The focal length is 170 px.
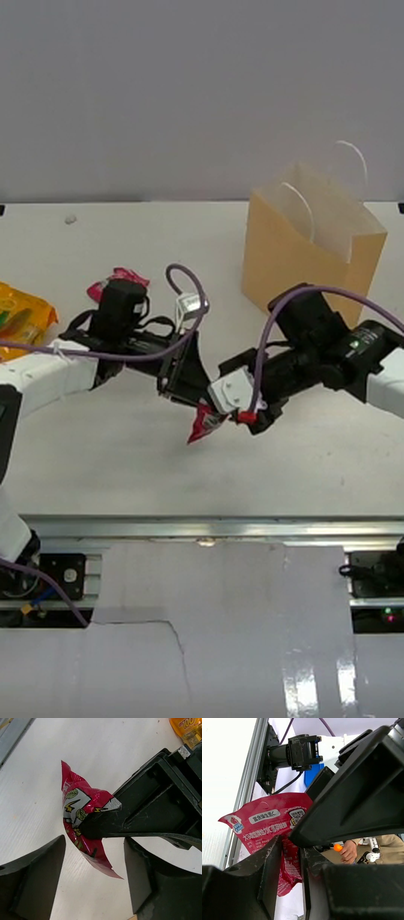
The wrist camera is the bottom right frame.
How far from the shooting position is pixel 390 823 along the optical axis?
0.114 metres

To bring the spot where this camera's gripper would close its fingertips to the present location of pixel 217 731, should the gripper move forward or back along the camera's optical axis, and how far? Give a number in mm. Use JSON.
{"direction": "forward", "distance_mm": 138}

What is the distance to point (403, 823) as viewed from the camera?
0.113 metres

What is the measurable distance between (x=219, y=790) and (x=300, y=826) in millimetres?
240

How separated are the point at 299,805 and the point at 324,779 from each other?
0.057 m

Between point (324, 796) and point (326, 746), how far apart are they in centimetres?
34.4

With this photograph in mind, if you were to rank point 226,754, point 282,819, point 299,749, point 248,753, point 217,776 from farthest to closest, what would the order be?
point 299,749 → point 248,753 → point 226,754 → point 217,776 → point 282,819

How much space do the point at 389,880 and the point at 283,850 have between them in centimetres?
10.9

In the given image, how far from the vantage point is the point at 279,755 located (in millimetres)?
442

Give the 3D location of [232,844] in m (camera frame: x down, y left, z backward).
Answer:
(0.050, 0.139, -0.316)

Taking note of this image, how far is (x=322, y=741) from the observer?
40.3 centimetres

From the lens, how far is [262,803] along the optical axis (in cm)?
13.0

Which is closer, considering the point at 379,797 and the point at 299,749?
the point at 379,797

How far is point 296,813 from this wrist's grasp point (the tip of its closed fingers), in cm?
3.1

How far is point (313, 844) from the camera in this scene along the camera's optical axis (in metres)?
0.111

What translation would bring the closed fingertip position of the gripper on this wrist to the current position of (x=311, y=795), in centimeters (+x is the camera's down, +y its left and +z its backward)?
(-4.2, -2.0, -1.6)

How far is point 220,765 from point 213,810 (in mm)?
85

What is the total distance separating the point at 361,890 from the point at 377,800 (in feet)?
0.286

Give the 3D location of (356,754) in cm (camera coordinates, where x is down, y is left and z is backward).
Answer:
(-3.8, -3.2, -9.8)

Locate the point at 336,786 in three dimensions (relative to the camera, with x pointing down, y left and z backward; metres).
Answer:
(-0.020, -0.020, -0.102)

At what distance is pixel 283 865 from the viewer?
0.140 m

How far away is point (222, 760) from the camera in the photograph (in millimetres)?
296

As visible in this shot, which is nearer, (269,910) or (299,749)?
(269,910)

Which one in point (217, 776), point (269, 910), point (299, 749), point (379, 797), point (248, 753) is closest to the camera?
point (269, 910)

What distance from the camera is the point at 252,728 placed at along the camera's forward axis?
403 mm

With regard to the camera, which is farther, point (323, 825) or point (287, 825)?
point (287, 825)

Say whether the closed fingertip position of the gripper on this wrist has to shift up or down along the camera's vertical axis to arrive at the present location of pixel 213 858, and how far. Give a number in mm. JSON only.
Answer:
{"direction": "down", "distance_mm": 48}
